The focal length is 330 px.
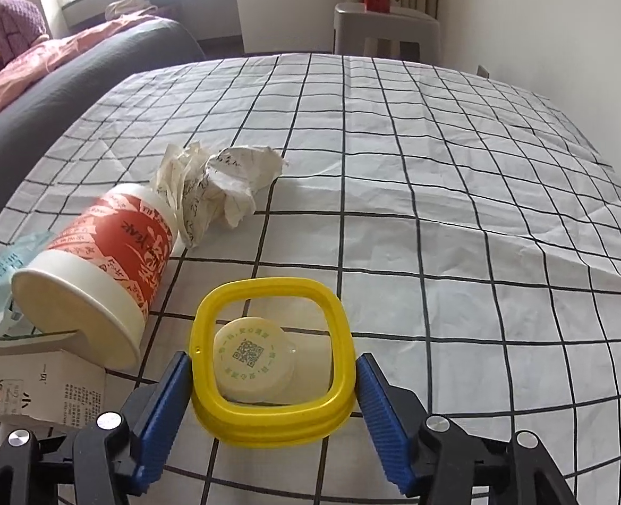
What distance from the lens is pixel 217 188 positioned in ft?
0.532

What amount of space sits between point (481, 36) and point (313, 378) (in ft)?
4.018

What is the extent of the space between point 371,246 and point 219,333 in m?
0.098

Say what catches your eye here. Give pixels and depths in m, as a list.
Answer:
- cup (98, 286): 0.106 m
- carton (34, 389): 0.102 m
- yellow lid (270, 358): 0.135 m

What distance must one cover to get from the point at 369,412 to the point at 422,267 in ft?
0.344

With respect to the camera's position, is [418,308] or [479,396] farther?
[418,308]

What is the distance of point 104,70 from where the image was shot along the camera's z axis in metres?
0.582

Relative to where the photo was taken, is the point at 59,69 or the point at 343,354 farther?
the point at 59,69

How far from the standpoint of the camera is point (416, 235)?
0.626ft

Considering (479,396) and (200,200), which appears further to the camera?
(200,200)

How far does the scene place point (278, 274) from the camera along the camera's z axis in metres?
0.177

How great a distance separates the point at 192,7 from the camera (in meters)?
1.670

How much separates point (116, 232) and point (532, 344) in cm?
22.1

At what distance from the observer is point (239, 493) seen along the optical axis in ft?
0.345

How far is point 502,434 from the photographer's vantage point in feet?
0.386

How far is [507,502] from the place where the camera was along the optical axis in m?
0.048

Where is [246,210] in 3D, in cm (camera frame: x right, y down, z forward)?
(-3.7, -2.5, 18.5)

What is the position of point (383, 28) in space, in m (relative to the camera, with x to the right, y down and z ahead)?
(0.205, -0.582, 0.692)
